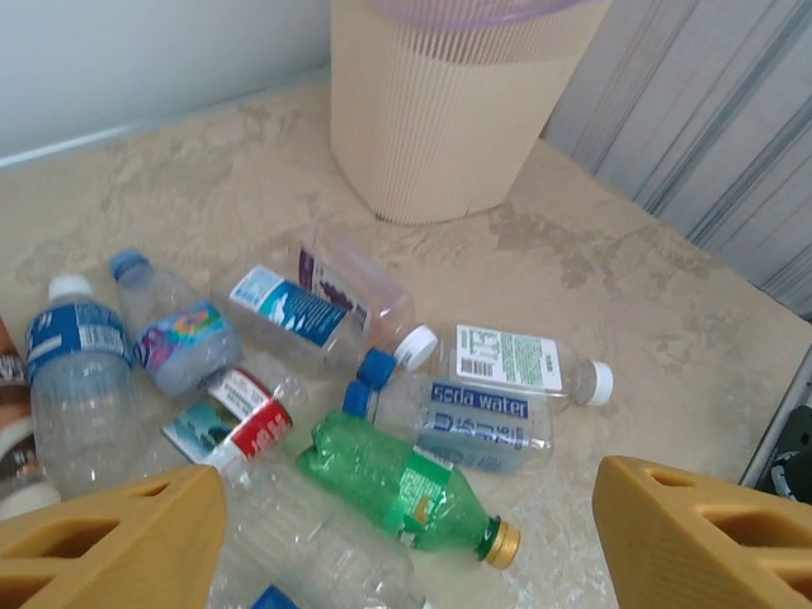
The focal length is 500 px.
Toward the green bottle in the image: is the label moved up or down?
[a] up
[b] down
b

From the camera's view, does the green bottle sit left or right of the gripper?
[a] left
[b] right
b

Which horizontal direction does the green bottle take toward the label in this image, right or left?
[a] right
[b] left
b

